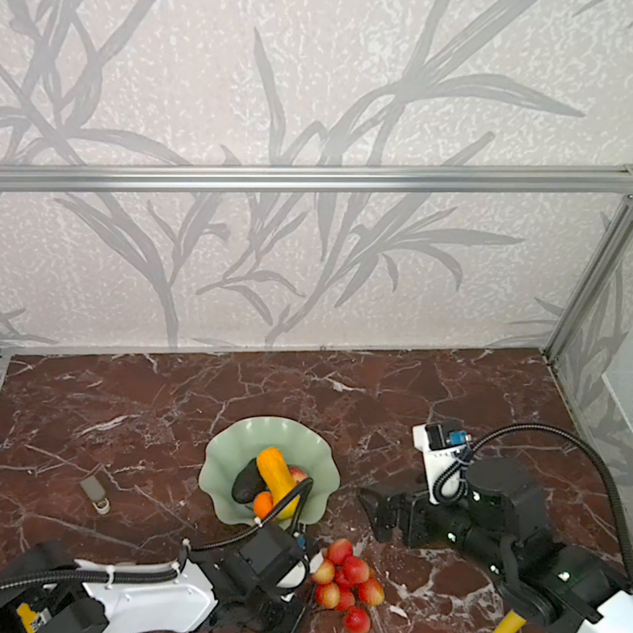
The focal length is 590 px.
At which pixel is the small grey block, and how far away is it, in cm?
(95, 492), 98.6 cm
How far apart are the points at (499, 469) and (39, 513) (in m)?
0.737
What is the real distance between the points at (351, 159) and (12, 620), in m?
0.832
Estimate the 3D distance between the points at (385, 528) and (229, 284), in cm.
63.2
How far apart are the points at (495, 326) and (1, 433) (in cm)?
101.6
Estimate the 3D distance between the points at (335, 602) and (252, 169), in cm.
68.7
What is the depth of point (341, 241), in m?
1.087
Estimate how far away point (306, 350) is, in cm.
125.5
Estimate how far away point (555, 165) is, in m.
0.972
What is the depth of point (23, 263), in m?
1.106
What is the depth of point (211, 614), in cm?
64.6
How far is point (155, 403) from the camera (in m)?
1.155
